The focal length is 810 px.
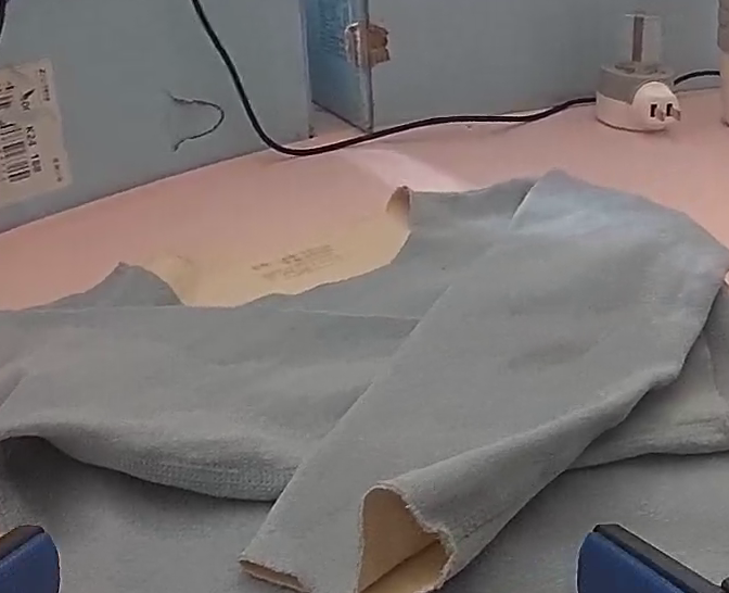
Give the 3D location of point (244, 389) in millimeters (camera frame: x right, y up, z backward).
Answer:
(-39, -30, -264)

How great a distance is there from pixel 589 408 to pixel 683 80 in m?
0.51

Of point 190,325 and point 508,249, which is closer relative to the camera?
point 190,325

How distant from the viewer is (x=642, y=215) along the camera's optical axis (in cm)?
33.7

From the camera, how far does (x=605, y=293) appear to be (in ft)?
0.96

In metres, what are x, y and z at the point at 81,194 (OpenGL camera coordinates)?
(-0.161, 0.060, -0.445)

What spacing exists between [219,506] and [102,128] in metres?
0.29

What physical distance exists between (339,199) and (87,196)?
5.74 inches

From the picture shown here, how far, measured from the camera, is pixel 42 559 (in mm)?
120

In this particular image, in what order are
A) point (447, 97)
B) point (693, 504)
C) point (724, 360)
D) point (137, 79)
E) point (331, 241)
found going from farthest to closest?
point (447, 97) > point (137, 79) > point (331, 241) > point (724, 360) > point (693, 504)

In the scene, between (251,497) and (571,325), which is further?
(571,325)

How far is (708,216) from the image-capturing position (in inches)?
16.11

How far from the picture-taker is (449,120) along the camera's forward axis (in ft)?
1.72

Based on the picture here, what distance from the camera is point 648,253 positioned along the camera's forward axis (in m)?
0.30

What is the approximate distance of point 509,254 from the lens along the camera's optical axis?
33.1 centimetres

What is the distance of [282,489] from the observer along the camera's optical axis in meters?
0.22

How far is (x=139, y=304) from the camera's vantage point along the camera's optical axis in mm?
321

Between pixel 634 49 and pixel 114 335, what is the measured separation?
16.71 inches

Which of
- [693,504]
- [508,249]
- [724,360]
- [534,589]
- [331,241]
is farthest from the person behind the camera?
[331,241]

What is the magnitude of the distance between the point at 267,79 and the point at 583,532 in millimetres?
370

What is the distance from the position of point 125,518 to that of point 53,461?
0.03m

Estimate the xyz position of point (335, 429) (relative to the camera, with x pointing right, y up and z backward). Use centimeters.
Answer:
(-0.8, -3.9, -23.5)

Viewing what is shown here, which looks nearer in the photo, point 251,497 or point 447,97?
point 251,497
